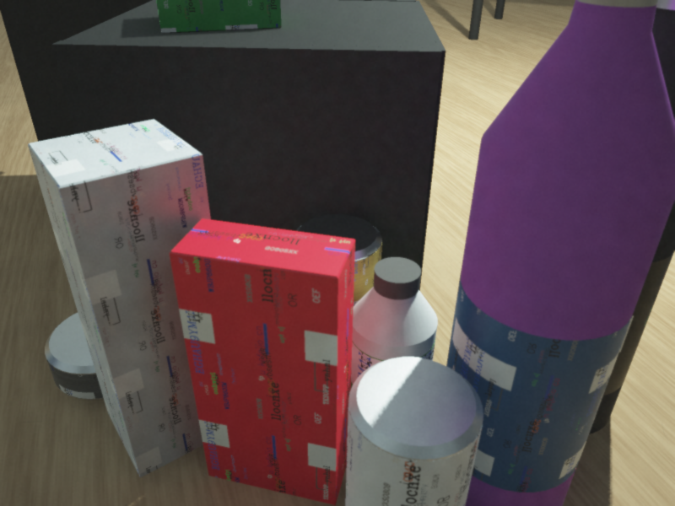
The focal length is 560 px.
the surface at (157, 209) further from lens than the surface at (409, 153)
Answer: Nope.
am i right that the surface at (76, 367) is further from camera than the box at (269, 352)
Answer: Yep.
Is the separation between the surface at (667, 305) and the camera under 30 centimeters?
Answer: Nope.
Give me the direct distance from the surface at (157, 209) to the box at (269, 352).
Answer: 9.7 centimeters.
